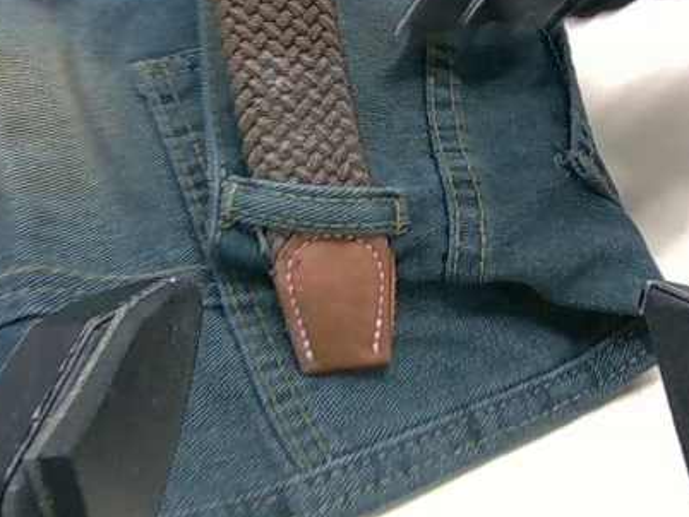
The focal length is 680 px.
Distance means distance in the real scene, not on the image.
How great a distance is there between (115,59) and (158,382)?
0.148 metres

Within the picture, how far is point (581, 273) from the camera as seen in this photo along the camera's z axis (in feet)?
0.641

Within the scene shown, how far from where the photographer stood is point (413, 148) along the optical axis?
198 mm

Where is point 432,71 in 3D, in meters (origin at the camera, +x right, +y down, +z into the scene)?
(0.027, -0.057, 0.205)

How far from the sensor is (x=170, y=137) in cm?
19.4

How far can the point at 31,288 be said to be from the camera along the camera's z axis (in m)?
0.179

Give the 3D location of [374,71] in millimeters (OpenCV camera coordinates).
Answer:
(9, -55, 201)

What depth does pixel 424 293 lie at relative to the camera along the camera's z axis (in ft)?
0.629

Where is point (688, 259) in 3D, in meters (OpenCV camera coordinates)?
(0.122, 0.000, 0.231)

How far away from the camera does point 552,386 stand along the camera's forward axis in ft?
0.629

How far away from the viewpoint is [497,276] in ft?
0.630

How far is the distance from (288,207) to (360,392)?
5.3 cm

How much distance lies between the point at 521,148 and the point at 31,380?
170 millimetres

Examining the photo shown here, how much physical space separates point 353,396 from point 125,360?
0.376 ft

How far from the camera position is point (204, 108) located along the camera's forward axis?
19.1 centimetres

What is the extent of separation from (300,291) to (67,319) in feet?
0.340

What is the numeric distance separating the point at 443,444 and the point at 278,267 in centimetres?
6.5

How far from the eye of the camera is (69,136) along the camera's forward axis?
0.637 feet
